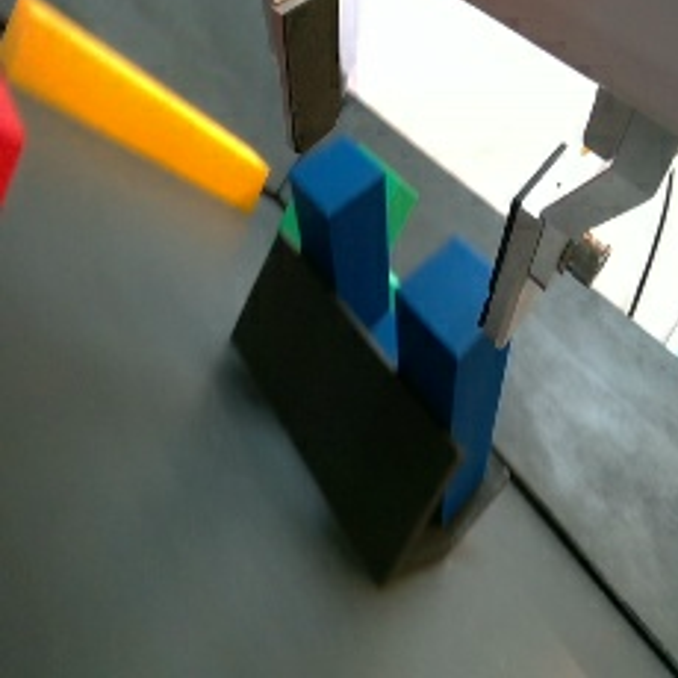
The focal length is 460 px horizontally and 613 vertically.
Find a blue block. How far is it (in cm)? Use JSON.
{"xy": [443, 355], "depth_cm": 14.8}
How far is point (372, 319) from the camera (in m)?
0.232
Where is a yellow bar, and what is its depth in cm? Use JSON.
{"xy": [42, 54], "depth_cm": 28.5}
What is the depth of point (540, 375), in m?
0.421
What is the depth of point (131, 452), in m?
0.137
